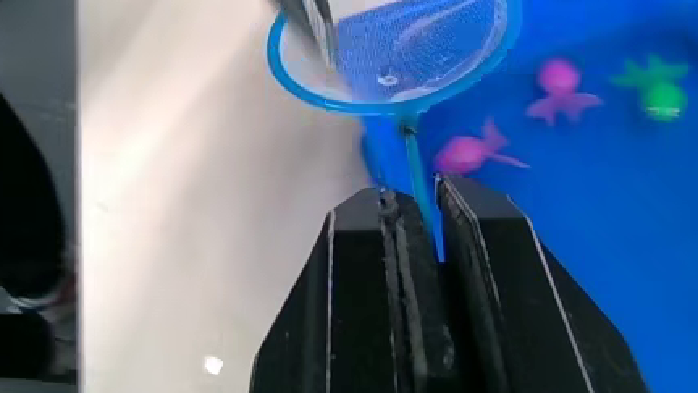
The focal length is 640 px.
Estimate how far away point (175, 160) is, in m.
0.346
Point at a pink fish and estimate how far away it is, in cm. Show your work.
Position in the image: (559, 78)
Edges: (531, 115), (579, 79)
Apparent size = √((579 − 531)² + (115 − 79)²) = 60 px
True size ≈ 2.9 cm
Distance = focal length × true size / apparent size = 640 × 2.9 / 60 = 30.9 cm
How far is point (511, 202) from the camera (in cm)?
8.0
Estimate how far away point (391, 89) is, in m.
0.167
